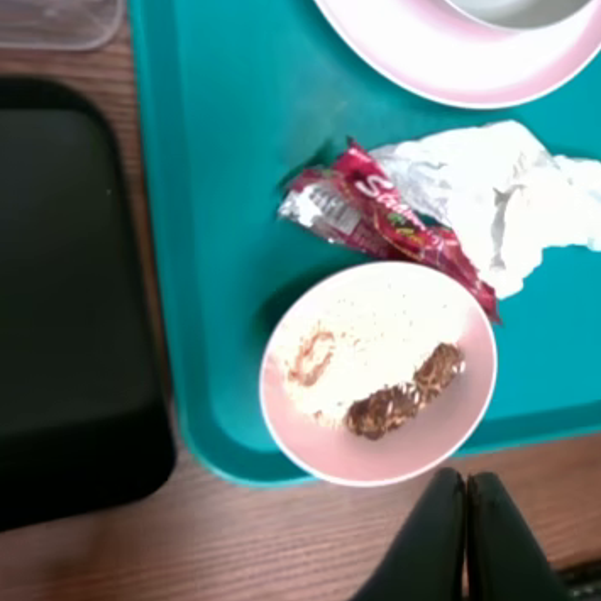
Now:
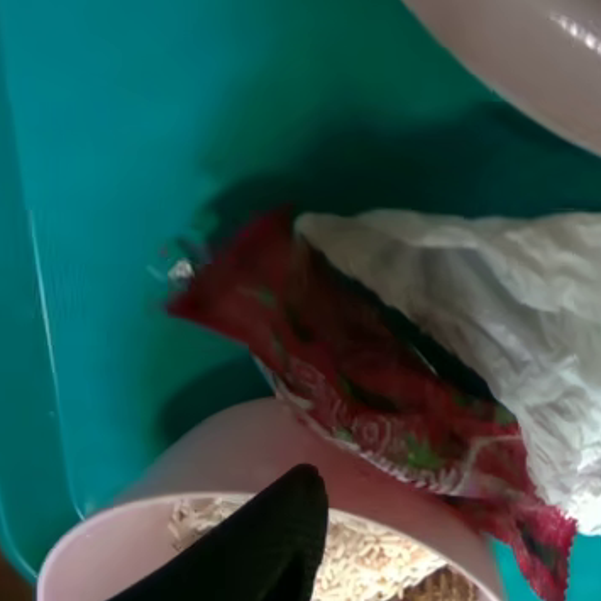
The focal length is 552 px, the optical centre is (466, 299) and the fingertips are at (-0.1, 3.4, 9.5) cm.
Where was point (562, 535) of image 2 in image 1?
[491, 299]
